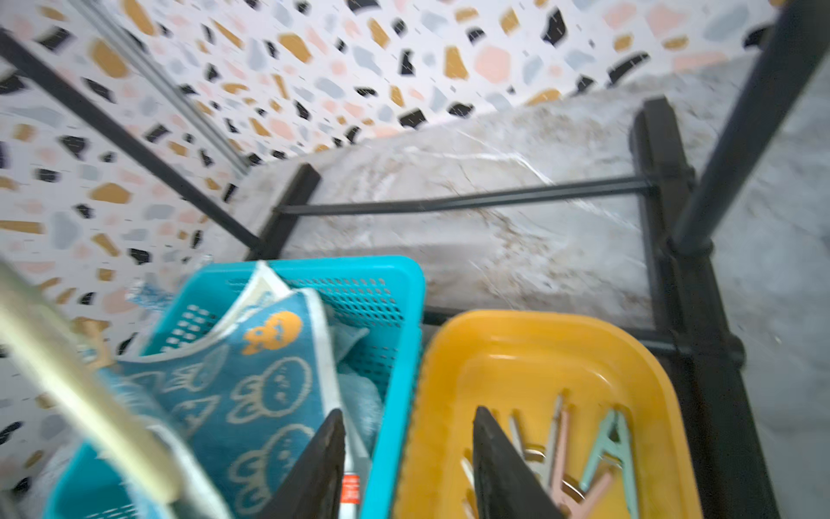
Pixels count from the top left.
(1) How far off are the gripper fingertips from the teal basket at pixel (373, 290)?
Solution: around 20.3 centimeters
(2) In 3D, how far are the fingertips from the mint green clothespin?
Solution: around 19.8 centimeters
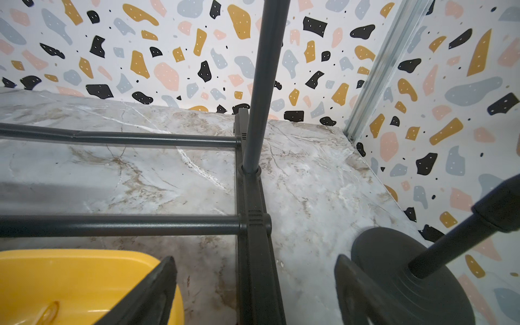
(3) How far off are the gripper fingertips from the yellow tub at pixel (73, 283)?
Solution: around 14.8 centimeters
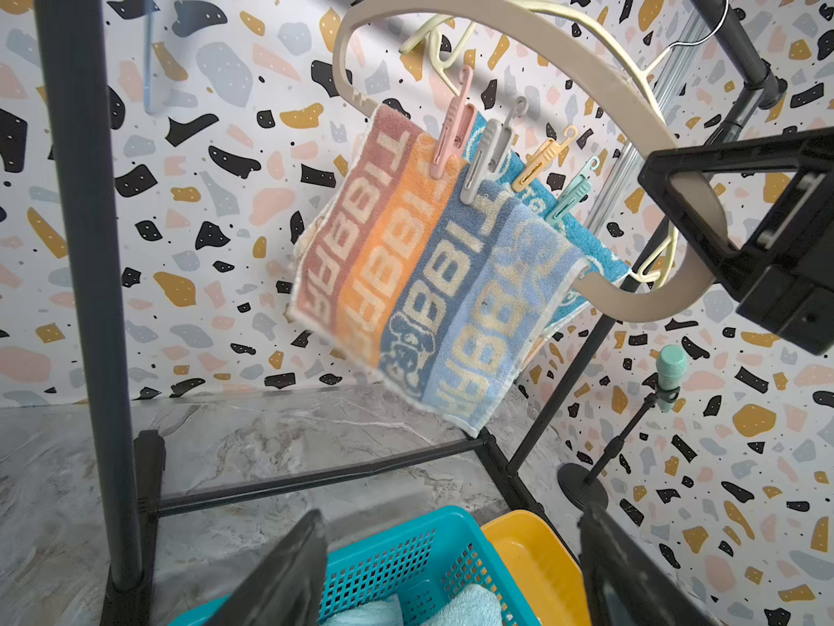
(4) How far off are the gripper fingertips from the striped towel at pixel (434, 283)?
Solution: around 21.5 centimeters
